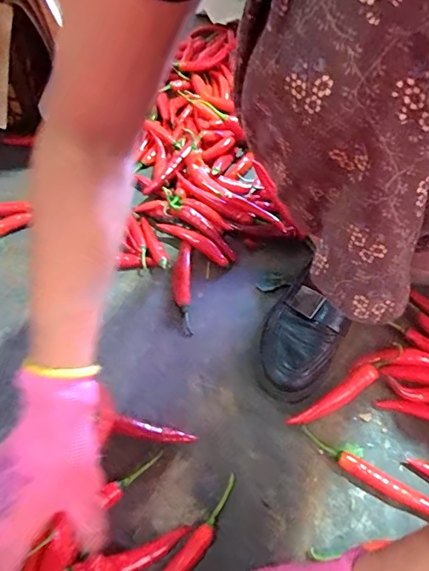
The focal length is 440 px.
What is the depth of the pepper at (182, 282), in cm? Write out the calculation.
Opposite edges: (184, 241), (185, 333)
Actual size ≈ 11.8 cm
Apparent size = √((185 - 184)² + (333 - 241)²) = 92 px
Depth = focal length · actual size / apparent size = 440 · 11.8 / 92 = 56.4 cm
